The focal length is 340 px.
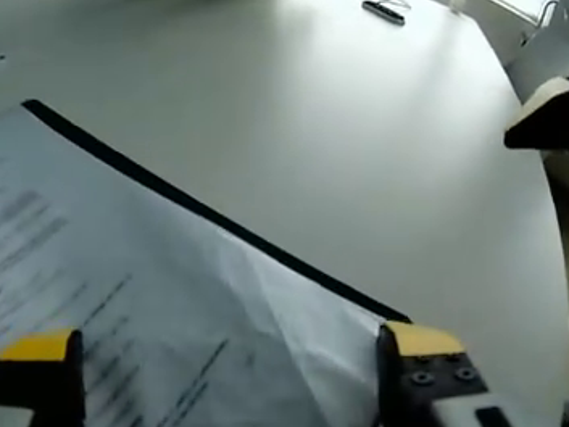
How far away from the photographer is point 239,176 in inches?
7.97

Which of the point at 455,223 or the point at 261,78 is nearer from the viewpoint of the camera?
the point at 455,223

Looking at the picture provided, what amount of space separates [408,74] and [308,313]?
1.196 feet

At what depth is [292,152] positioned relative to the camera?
229 millimetres

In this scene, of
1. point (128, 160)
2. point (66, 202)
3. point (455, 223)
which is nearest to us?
point (66, 202)

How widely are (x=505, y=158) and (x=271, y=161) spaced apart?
26.0 cm

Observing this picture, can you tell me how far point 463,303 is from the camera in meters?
0.17

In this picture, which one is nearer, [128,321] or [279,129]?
[128,321]

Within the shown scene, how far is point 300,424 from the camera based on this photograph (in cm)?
10.4

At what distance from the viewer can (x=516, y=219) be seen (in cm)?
23.6

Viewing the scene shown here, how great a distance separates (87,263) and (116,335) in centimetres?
3.8

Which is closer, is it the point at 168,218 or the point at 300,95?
the point at 168,218

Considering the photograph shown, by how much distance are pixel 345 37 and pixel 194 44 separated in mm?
233

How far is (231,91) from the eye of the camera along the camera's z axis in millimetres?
271

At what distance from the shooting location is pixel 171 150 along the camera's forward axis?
0.20 m

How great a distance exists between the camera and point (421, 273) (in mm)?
181

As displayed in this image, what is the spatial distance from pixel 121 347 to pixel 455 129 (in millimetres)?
340

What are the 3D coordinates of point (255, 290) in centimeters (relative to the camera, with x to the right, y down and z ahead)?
(-1.1, 3.2, 13.8)

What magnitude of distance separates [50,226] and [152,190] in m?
0.06

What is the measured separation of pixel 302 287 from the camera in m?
0.15

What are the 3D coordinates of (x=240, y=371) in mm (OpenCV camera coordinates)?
(-14, 58, 115)

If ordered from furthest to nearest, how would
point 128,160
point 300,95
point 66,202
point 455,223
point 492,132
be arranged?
point 492,132 > point 300,95 > point 455,223 > point 128,160 > point 66,202

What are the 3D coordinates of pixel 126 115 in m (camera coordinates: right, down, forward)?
(-0.115, -0.072, 0.223)
